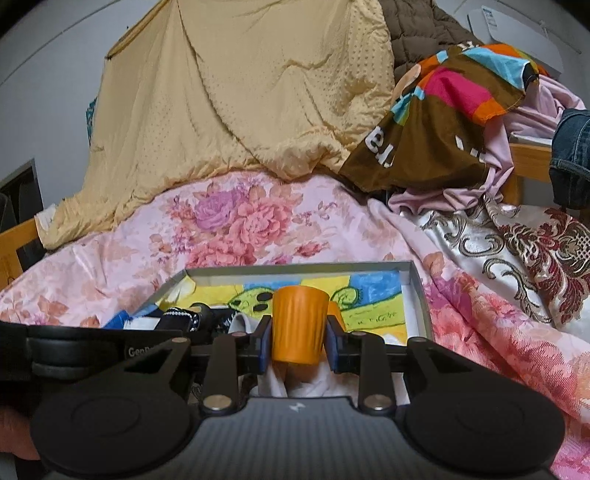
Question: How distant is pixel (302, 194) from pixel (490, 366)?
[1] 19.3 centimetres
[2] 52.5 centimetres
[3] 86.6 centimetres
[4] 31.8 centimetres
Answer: 2

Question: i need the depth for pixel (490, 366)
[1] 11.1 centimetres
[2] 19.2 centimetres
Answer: 2

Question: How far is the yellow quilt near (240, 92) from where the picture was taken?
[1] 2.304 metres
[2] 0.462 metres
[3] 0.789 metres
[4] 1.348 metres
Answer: 3

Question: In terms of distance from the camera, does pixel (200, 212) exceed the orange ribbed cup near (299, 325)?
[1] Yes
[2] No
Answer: 1

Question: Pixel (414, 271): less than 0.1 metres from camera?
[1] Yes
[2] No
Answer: 2

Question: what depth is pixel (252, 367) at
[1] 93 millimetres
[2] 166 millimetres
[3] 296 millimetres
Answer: 1

